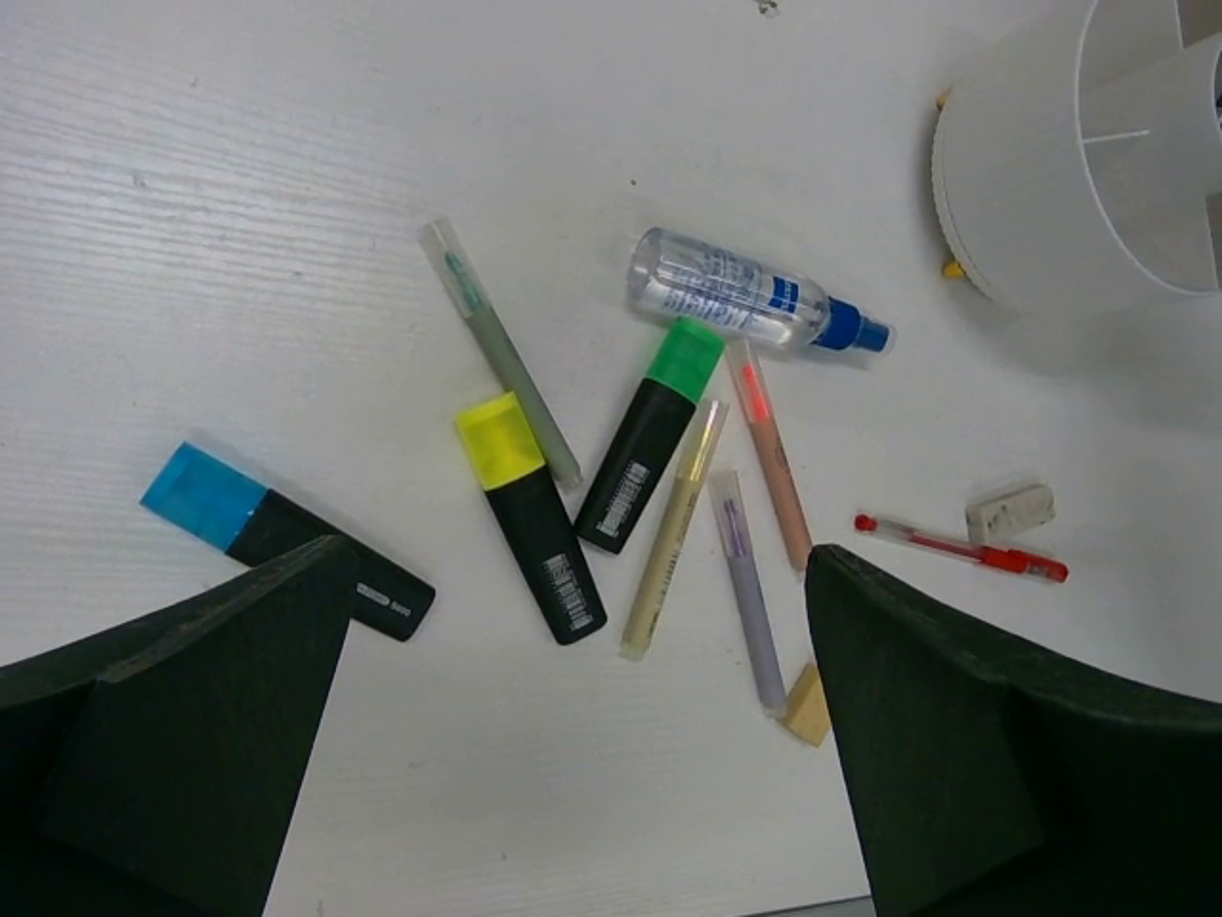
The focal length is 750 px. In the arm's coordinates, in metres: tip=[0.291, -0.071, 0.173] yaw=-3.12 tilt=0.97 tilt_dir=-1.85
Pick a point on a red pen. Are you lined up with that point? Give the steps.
Red pen: at (1016, 562)
Spot straight below the gripper: (431, 522)
Gap right in the image ~ 0.312 m
Gap up in the image ~ -0.025 m
Image right, in the arm's axes = (cos(yaw), sin(yaw)) = (cos(-3.12), sin(-3.12)) = (-1.000, -0.022)
Image up, in the arm's axes = (-sin(yaw), cos(yaw)) = (0.022, -1.000)
Move = gap right * image right + gap up * image up = 0.312 * (-1.000, -0.022) + (-0.025) * (0.022, -1.000) = (-0.313, 0.018) m
New position = tip + move = (0.291, -0.071) + (-0.313, 0.018) = (-0.022, -0.053) m
Length of the move = sqrt((-0.313)**2 + 0.018**2) = 0.314 m
Lined up (within 0.02 m)? 0.314 >= 0.02, so no
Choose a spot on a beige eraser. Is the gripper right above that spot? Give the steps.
Beige eraser: at (808, 717)
Spot straight below the gripper: (431, 522)
Gap right in the image ~ 0.176 m
Gap up in the image ~ -0.094 m
Image right, in the arm's axes = (cos(yaw), sin(yaw)) = (cos(-3.12), sin(-3.12)) = (-1.000, -0.022)
Image up, in the arm's axes = (-sin(yaw), cos(yaw)) = (0.022, -1.000)
Move = gap right * image right + gap up * image up = 0.176 * (-1.000, -0.022) + (-0.094) * (0.022, -1.000) = (-0.178, 0.090) m
New position = tip + move = (0.291, -0.071) + (-0.178, 0.090) = (0.113, 0.019) m
Length of the move = sqrt((-0.178)**2 + 0.090**2) = 0.199 m
Lined up (within 0.02 m)? 0.199 >= 0.02, so no
